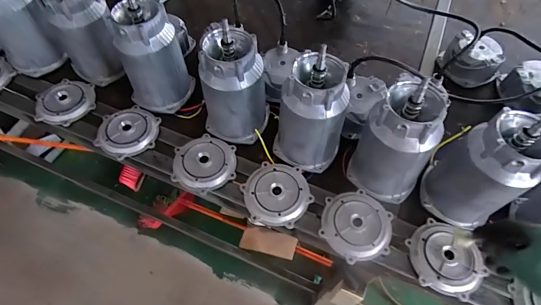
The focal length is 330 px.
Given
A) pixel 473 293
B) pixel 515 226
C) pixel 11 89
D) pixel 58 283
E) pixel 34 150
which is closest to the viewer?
pixel 515 226

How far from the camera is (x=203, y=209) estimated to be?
56.54 inches

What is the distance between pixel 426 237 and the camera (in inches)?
23.73

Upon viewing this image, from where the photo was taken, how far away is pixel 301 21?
99.1 cm

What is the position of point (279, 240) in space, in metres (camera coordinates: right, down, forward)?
(0.033, 0.332, 1.257)

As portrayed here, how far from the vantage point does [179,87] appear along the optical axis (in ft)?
2.424

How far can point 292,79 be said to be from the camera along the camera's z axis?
1.790 ft

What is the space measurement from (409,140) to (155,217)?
3.857 ft

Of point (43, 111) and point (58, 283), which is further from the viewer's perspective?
point (58, 283)

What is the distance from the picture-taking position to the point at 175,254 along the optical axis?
1.412m

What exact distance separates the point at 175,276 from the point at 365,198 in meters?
1.030

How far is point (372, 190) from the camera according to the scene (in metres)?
0.657

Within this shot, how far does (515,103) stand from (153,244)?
1357mm

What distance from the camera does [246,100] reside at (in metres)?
0.620

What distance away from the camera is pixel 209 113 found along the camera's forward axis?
0.701m

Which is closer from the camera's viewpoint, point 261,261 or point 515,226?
point 515,226

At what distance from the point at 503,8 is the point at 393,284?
1032 millimetres

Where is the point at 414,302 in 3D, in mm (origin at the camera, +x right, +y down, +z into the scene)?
(564, 587, 1310)

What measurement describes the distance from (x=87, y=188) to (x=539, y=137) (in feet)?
4.610

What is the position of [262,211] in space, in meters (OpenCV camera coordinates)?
(-0.015, 0.111, 0.631)

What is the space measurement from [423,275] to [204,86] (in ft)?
1.688

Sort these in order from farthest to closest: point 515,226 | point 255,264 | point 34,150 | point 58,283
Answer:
point 34,150 > point 58,283 > point 255,264 > point 515,226

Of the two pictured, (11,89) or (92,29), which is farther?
(11,89)
